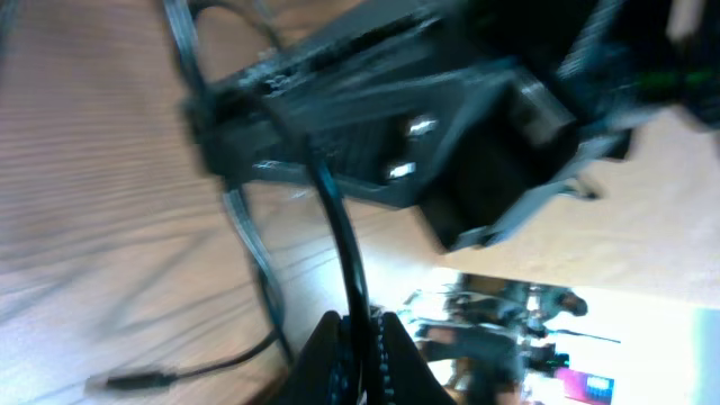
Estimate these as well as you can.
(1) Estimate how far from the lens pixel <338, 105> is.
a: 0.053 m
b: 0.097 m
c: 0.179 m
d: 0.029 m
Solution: b: 0.097 m
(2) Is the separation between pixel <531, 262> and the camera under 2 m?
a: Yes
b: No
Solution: a: Yes
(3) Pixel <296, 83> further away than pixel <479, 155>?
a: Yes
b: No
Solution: b: No
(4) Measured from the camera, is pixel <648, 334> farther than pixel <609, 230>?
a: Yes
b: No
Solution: a: Yes
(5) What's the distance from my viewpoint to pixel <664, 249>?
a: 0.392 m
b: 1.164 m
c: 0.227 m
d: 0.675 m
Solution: d: 0.675 m
